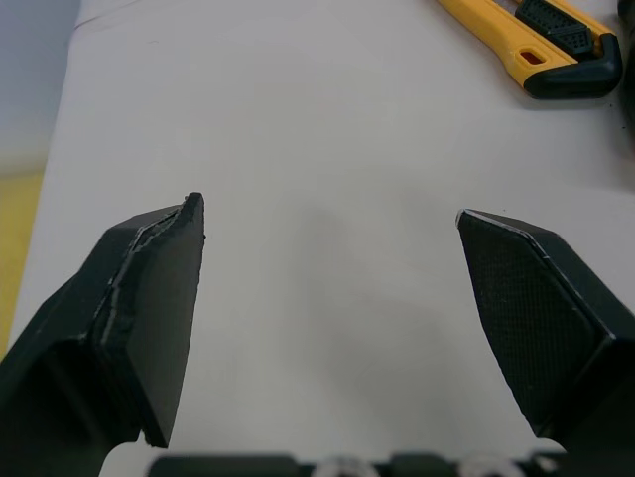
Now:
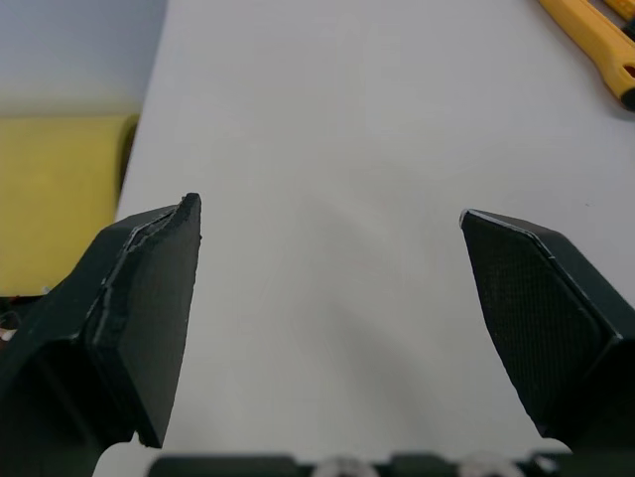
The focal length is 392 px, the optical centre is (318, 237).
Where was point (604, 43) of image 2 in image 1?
[499, 34]
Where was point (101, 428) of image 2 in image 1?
on the gripper
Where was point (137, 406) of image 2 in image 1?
on the gripper
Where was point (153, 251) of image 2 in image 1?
on the gripper
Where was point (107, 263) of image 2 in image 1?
on the gripper
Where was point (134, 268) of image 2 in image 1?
on the gripper
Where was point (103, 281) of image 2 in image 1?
on the gripper
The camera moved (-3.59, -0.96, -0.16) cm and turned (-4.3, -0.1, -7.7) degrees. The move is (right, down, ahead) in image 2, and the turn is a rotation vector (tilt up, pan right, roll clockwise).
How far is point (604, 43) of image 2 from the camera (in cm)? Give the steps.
Same point in image 1: (499, 34)
Lens distortion: small
Without the rotation = (499, 34) rotated by (4.3, 0.1, 7.7) degrees = (536, 23)
Shift in x = 536 - 604 = -68 px
Pixels from centre = 536 - 318 = 218 px
Depth = (focal length * move right - pixels from centre * move ahead) / shift = (392 * (-3.59) - 218 * (-0.16)) / (-68) = (-1407.28 - (-34.88)) / (-68) = -1372.4 / (-68) = 20.2 cm
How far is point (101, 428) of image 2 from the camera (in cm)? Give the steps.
Same point in image 1: it moves with the camera, so can't triangulate
Depth by eye ≈ 6.1 cm
